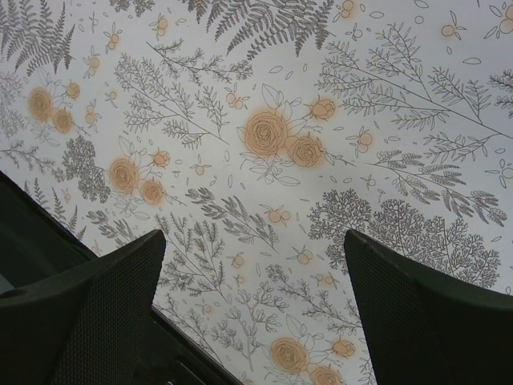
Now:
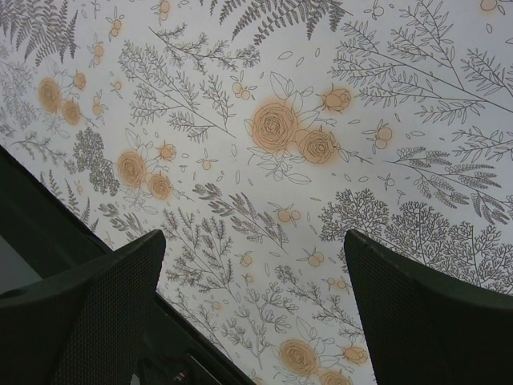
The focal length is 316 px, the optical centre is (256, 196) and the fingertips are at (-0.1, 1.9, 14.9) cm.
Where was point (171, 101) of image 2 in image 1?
[166, 110]
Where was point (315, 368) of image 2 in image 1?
[305, 365]
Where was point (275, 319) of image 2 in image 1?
[266, 318]
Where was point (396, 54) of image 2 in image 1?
[374, 70]
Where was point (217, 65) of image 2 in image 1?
[212, 77]
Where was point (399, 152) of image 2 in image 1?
[379, 155]
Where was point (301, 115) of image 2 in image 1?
[291, 123]
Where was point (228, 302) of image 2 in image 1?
[219, 305]
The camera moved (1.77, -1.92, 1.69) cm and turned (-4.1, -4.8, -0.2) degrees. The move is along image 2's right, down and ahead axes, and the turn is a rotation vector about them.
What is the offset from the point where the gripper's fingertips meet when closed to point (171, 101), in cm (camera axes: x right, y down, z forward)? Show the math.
In image 1: (166, 110)
Lens distortion: small
Corrected for the turn = (166, 110) rotated by (4.1, 4.8, 0.2) degrees = (193, 87)
Shift in x = 193 - 171 = 22 px
Pixels from centre = 193 - 256 = -63 px
Depth = (focal length * move right - pixels from centre * move ahead) / shift = (316 * 1.77 - (-63) * 1.69) / 22 = (559.32 - (-106.47)) / 22 = 665.79 / 22 = 30.3 cm
Right of the camera = (x - centre x) * depth / focal length = (171 - 256) * 30.3 / 316 = -8.2 cm
Down from the camera = (y - centre y) * depth / focal length = (101 - 196) * 30.3 / 316 = -9.1 cm
From the fingertips = (right, down, depth) - fingertips = (-8.2, -9.1, 30.3) - (-0.1, 1.9, 14.9) = (-8.1, -11.0, 15.4) cm
Between the fingers? no
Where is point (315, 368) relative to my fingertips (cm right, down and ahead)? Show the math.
In image 1: (305, 365)
Lens distortion: small
Corrected for the turn = (305, 365) rotated by (4.1, 4.8, 0.2) degrees = (330, 340)
Shift in y = 340 - 368 = -28 px
Pixels from centre = 340 - 196 = 144 px
Depth = (focal length * move down - pixels from centre * move ahead) / shift = (316 * (-1.92) - 144 * 1.69) / (-28) = (-606.72 - 243.36) / (-28) = -850.08 / (-28) = 30.4 cm
Right of the camera ≈ 5.7 cm
Down from the camera ≈ 16.8 cm
From the fingertips = (right, down, depth) - fingertips = (5.7, 16.8, 30.4) - (-0.1, 1.9, 14.9) = (5.8, 14.9, 15.5) cm
Between the fingers? no
